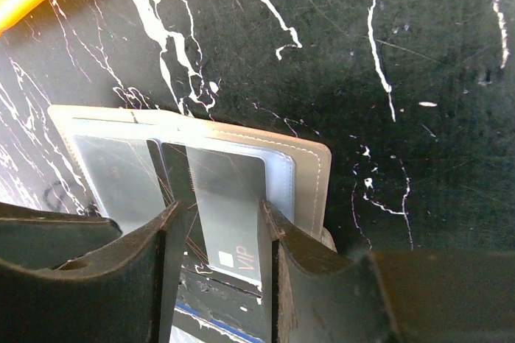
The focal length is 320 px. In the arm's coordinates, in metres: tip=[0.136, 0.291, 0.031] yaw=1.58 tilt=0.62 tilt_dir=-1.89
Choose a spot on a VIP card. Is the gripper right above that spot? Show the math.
VIP card: at (230, 188)
Going straight down, the gripper lands at: (235, 191)
Error right in the image ≈ -0.003 m
Error up in the image ≈ 0.000 m
Image right, in the arm's axes = (cos(yaw), sin(yaw)) = (cos(1.58), sin(1.58)) = (-0.009, 1.000)
Image up, in the arm's axes = (-sin(yaw), cos(yaw)) = (-1.000, -0.009)
Move = error right * image right + error up * image up = -0.003 * (-0.009, 1.000) + 0.000 * (-1.000, -0.009) = (0.000, -0.003) m
Goal = tip + move = (0.136, 0.291) + (0.000, -0.003) = (0.136, 0.288) m
Length of the move = sqrt(0.000^2 + (-0.003)^2) = 0.003 m
Lined up (within 0.02 m)? 0.003 < 0.02, so yes
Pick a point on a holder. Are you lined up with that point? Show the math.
Holder: at (303, 171)
Going straight down, the gripper lands at: (235, 191)
Error right in the image ≈ 0.031 m
Error up in the image ≈ 0.025 m
Image right, in the arm's axes = (cos(yaw), sin(yaw)) = (cos(1.58), sin(1.58)) = (-0.009, 1.000)
Image up, in the arm's axes = (-sin(yaw), cos(yaw)) = (-1.000, -0.009)
Move = error right * image right + error up * image up = 0.031 * (-0.009, 1.000) + 0.025 * (-1.000, -0.009) = (-0.025, 0.031) m
Goal = tip + move = (0.136, 0.291) + (-0.025, 0.031) = (0.111, 0.322) m
Length of the move = sqrt((-0.025)^2 + 0.031^2) = 0.040 m
Lined up (within 0.02 m)? 0.040 >= 0.02, so no
